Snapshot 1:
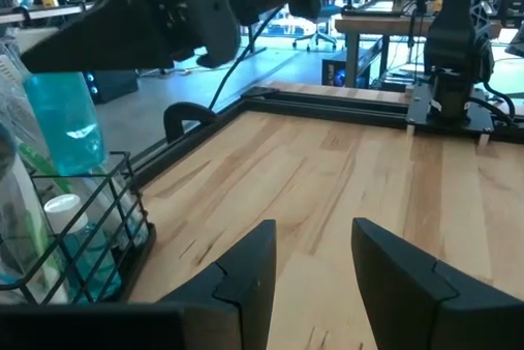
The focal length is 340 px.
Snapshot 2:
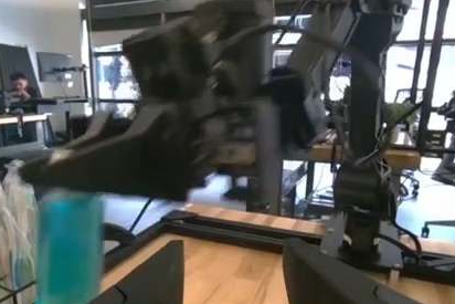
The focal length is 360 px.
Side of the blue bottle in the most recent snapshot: left.
